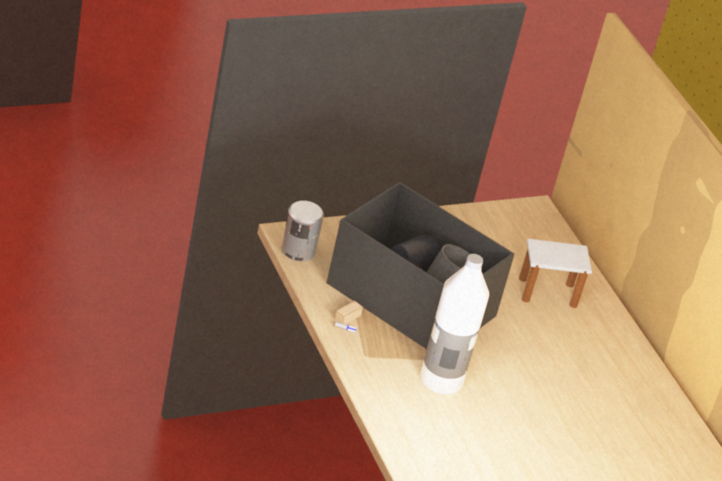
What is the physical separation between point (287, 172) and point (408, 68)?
14.45 inches

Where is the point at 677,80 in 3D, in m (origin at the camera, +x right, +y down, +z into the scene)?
(1.022, -0.519, 6.602)

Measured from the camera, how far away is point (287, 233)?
4236 millimetres

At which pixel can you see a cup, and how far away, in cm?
(419, 250), 415.0 cm

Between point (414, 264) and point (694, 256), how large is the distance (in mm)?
570

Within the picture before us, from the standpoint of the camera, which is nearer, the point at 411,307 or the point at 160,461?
the point at 411,307

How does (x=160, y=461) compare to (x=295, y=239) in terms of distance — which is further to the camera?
(x=160, y=461)

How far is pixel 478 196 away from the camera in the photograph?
6.06 metres

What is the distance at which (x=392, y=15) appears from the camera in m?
4.51

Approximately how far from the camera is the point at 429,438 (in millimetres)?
3919

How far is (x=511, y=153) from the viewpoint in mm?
6260

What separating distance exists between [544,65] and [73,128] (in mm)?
1635

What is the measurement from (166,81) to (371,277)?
225.0cm

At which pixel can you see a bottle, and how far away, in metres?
(455, 328), 3.923 metres

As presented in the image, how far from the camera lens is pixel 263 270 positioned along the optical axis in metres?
4.87

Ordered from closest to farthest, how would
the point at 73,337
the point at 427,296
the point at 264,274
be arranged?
1. the point at 427,296
2. the point at 264,274
3. the point at 73,337

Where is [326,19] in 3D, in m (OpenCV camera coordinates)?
(-0.076, -0.482, 4.448)

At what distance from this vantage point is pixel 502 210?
4538mm

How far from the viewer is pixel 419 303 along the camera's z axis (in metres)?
4.08
